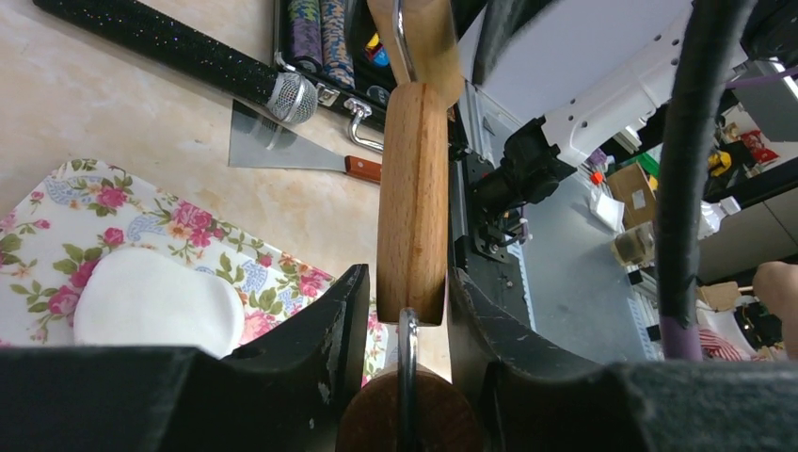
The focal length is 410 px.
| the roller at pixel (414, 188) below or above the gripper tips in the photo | above |
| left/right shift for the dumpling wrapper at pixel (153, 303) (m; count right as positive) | -0.168 |
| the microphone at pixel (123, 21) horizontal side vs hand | left |
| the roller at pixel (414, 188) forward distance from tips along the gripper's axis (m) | 0.016 |
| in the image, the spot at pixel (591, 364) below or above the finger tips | below |
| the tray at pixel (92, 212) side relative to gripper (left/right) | left |
